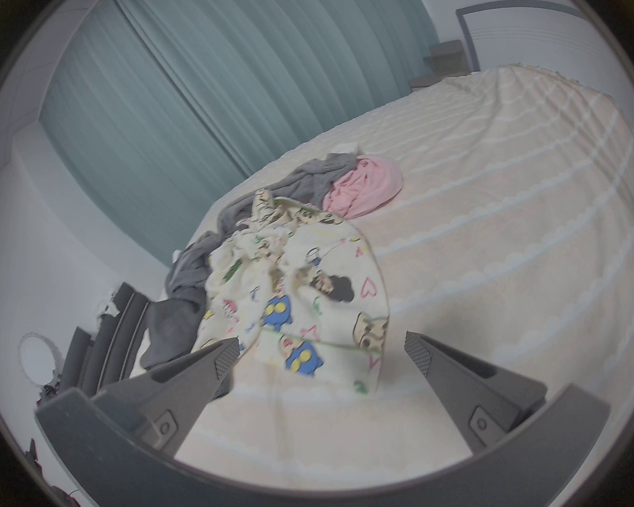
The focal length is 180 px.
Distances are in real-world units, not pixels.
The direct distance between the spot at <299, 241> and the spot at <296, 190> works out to 5.7 in.
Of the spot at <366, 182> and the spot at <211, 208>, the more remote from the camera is the spot at <211, 208>.
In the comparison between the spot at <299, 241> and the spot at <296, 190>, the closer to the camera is the spot at <299, 241>.
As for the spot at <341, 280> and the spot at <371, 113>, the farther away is the spot at <371, 113>.
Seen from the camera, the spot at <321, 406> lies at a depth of 5.6 in.
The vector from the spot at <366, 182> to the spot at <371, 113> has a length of 29.5 in.
